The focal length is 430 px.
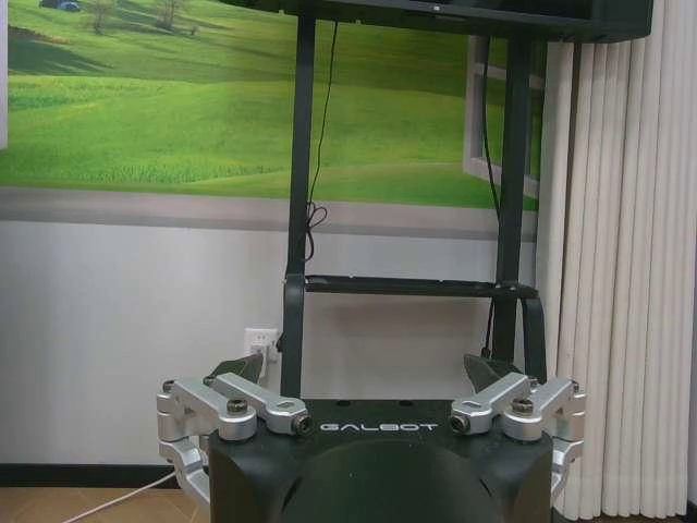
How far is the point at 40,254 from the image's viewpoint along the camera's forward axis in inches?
42.84

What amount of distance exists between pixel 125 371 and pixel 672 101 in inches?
60.36

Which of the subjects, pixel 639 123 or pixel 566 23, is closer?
pixel 566 23

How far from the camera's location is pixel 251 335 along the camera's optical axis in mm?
1131

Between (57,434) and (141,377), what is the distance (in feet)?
0.869

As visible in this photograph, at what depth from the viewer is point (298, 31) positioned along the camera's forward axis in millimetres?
969

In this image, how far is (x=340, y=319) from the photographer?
114.7cm

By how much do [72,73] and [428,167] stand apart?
0.943 m

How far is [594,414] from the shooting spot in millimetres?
1031

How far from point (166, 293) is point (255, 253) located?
0.256 meters

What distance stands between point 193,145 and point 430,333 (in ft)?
2.636

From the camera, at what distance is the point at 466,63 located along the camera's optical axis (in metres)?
1.133

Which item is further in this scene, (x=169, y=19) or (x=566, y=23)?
(x=169, y=19)

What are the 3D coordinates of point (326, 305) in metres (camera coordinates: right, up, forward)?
(-0.044, -0.109, 1.142)

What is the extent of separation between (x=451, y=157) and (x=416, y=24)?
0.348m

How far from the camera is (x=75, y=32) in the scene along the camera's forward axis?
3.503ft

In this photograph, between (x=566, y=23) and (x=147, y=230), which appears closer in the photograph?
(x=566, y=23)

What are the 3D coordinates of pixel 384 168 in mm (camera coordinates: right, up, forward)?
(113, 256, 1135)

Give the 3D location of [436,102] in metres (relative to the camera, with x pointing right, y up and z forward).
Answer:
(0.250, 0.432, 1.135)

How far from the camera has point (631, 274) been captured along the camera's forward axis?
103.9cm

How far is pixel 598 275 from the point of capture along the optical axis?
1.034 m
